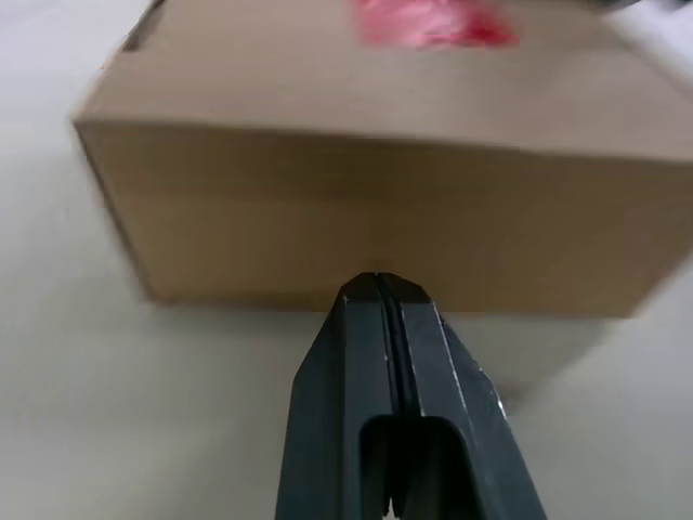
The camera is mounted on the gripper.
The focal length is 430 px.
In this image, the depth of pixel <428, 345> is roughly 65 mm.
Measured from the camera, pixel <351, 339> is 64 mm away.
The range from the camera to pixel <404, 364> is 62 mm.
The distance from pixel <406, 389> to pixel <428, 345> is 9 mm.
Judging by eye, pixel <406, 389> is 59 mm from the camera.
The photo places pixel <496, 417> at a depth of 58 mm.
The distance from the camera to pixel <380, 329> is 66 mm.
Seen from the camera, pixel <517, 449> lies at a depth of 56 mm.
